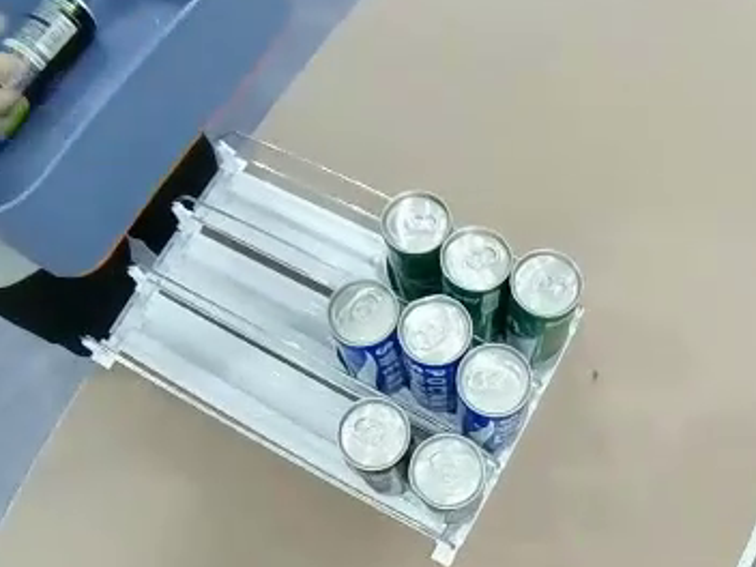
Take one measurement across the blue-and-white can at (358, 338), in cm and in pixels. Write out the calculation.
Physical size ≈ 4.2 cm
Edge pixels: (335, 340), (395, 335)
Size in the image = √((395 − 335)² + (340 − 335)²) = 60 px
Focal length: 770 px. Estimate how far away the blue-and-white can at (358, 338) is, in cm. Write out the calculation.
Depth = focal length × physical size / size in the image = 770 × 4.2 / 60 = 53.9 cm
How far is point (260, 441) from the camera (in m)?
0.66
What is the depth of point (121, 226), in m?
0.47
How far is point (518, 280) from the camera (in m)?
0.54
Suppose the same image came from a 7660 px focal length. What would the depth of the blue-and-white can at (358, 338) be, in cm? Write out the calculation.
Depth = focal length × physical size / size in the image = 7660 × 4.2 / 60 = 536.2 cm
